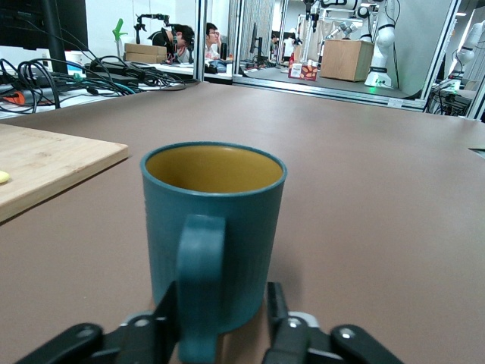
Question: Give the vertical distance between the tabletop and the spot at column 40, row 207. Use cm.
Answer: Its height is 0.0 cm.

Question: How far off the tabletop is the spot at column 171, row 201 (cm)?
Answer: Its height is 8.8 cm.

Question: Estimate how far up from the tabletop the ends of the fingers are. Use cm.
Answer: The tips are 2.8 cm up.

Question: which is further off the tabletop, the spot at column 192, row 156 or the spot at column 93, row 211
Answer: It's the spot at column 192, row 156.

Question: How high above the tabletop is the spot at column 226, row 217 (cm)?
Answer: It's 8.4 cm up.

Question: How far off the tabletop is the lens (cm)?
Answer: It's 15.4 cm up.

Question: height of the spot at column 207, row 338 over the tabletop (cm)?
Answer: It's 3.2 cm up.

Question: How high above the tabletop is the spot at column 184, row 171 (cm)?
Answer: Its height is 7.8 cm.

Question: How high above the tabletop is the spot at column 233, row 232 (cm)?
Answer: It's 7.5 cm up.

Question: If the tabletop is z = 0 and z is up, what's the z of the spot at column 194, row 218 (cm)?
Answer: It's 8.4 cm up.

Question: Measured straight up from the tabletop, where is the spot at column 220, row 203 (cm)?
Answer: It's 9.1 cm up.

